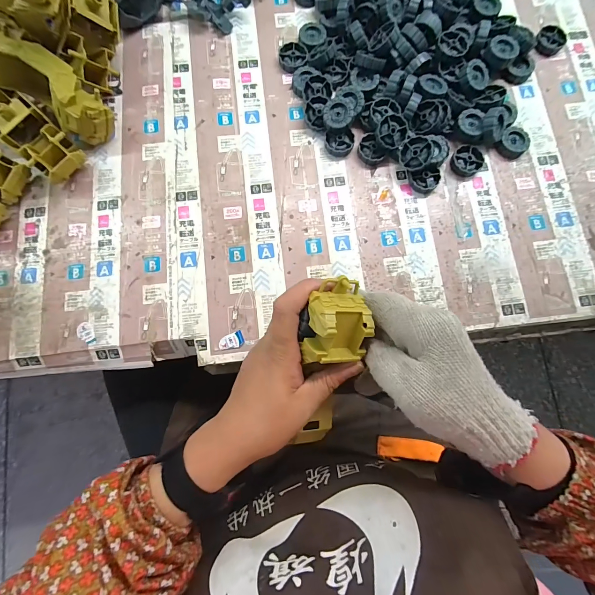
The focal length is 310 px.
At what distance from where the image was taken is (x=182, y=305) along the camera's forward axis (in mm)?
371

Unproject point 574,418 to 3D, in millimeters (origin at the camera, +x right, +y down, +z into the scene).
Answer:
(862, 376, 967)

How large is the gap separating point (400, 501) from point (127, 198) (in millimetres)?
445

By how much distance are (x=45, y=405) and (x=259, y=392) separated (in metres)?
1.176

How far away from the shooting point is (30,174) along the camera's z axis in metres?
0.396

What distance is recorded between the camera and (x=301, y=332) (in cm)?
25.5

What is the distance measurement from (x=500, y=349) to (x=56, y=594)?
1147 millimetres

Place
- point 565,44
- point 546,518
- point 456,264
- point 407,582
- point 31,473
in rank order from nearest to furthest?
point 407,582 → point 546,518 → point 456,264 → point 565,44 → point 31,473

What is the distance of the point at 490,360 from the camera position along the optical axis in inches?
40.30

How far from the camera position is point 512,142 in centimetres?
40.3

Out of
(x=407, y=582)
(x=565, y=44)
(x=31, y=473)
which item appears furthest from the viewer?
(x=31, y=473)

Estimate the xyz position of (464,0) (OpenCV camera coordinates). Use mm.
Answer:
(218, -386, 403)

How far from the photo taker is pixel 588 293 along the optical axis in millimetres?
375

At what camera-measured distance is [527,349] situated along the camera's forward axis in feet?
3.277

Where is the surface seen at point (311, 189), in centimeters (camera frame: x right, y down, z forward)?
(1.8, -13.9, 40.1)

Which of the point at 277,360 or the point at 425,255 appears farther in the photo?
the point at 425,255

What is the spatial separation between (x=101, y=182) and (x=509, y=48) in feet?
1.815

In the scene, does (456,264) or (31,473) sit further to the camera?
(31,473)

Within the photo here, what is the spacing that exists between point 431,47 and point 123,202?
0.450m

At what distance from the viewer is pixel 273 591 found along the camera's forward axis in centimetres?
21.2

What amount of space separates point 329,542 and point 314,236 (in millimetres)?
309

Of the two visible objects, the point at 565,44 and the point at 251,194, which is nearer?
the point at 251,194

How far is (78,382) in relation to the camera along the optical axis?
1059 millimetres
